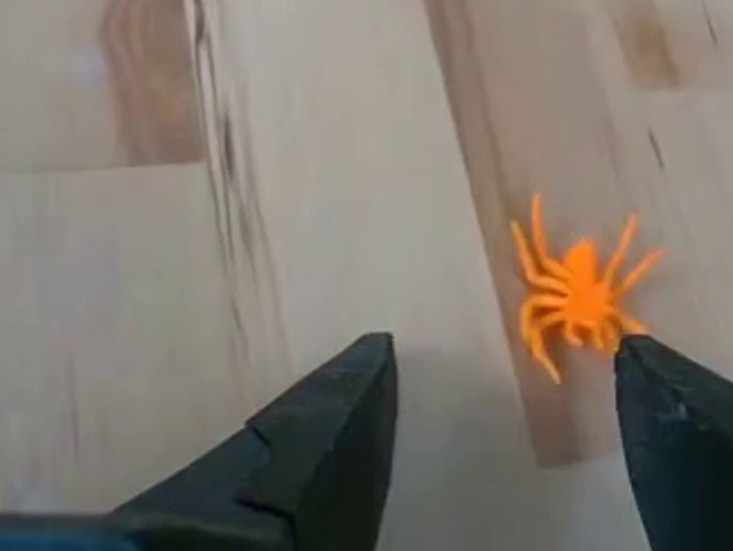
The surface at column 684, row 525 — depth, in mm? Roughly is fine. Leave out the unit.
80

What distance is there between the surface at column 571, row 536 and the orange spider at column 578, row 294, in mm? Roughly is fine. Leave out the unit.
40

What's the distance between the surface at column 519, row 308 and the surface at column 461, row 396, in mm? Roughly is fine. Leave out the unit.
19

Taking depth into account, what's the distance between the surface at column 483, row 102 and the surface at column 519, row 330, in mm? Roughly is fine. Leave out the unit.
44

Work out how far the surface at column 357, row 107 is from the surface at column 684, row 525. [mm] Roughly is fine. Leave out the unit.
82

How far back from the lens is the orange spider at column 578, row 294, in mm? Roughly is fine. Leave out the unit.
126

